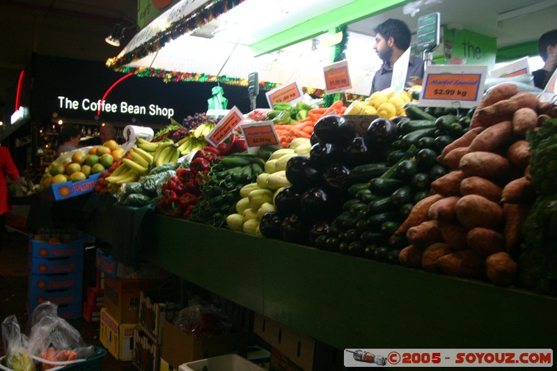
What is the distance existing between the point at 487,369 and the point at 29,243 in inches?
182

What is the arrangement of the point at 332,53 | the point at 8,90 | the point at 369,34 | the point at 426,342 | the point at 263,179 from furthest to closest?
the point at 8,90
the point at 369,34
the point at 332,53
the point at 263,179
the point at 426,342

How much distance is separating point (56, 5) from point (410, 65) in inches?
308

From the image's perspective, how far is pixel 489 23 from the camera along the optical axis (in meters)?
7.15

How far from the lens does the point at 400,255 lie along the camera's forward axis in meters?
1.29

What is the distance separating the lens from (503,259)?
106 cm

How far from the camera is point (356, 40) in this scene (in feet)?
22.0

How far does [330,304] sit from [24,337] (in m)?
1.93

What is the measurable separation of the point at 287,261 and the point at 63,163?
3.84m

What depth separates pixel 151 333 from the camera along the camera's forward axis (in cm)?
313

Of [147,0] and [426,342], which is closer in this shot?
[426,342]

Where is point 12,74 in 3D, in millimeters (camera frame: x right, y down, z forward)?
(-6539, -2735, 12672)

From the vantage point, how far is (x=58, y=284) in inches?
184

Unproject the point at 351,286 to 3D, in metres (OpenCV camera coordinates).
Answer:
(0.21, 0.28, 1.45)

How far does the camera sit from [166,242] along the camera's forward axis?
9.14 ft

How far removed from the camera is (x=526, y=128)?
1.22m

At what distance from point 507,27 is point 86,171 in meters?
6.06

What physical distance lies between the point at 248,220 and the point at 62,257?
3.26 m

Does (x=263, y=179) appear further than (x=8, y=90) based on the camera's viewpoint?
No

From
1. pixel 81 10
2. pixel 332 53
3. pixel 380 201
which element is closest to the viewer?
pixel 380 201

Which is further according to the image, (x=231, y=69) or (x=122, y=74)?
(x=122, y=74)

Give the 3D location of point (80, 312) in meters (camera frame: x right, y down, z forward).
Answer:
(-1.82, 1.16, 4.74)

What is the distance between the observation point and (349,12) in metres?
5.18
